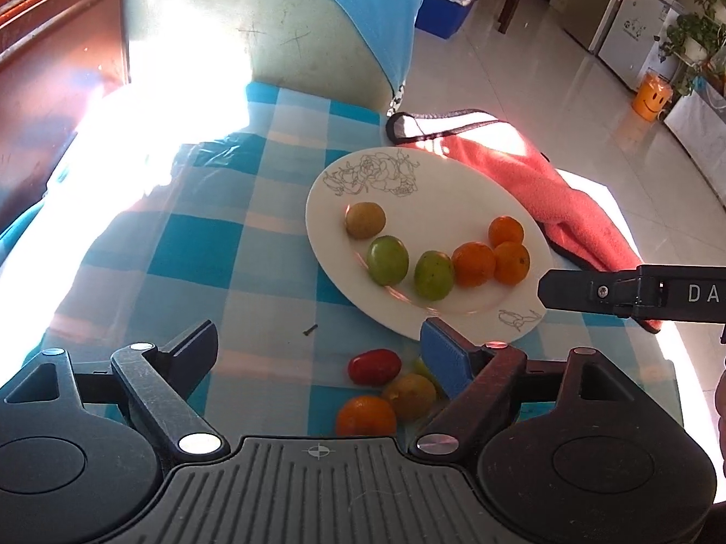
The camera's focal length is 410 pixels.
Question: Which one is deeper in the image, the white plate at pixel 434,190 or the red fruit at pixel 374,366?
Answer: white plate

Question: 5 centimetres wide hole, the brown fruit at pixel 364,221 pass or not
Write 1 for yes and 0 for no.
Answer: 1

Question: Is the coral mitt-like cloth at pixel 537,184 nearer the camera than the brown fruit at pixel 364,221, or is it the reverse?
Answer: brown fruit

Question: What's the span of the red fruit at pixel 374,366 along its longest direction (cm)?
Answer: 3.2

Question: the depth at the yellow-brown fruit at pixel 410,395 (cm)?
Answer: 20.4

